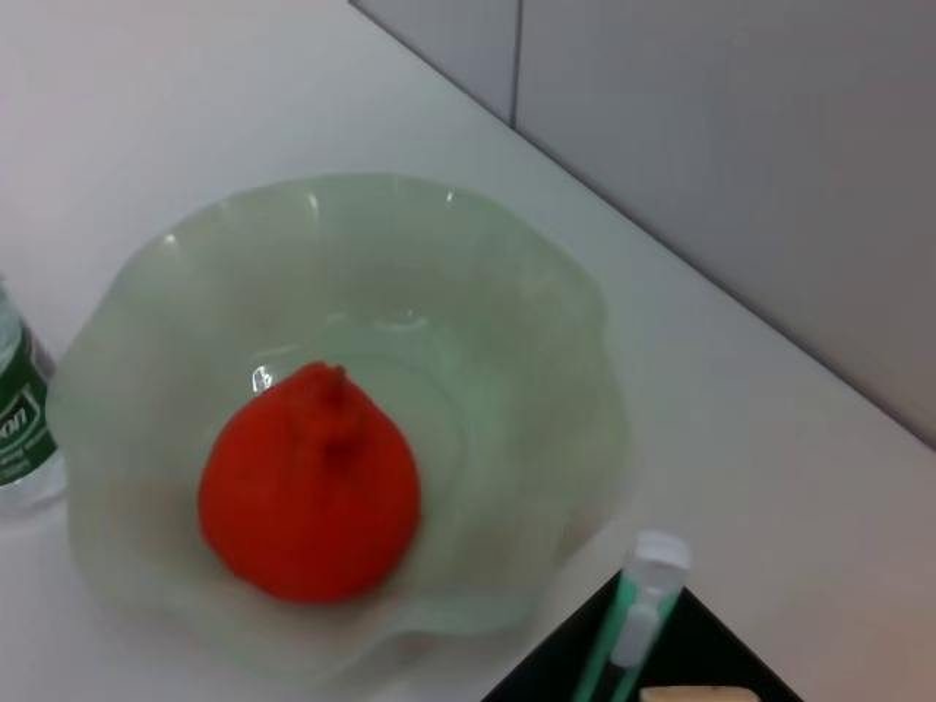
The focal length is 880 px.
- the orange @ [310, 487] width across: 0.08 meters.
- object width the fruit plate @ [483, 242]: 0.21 meters.
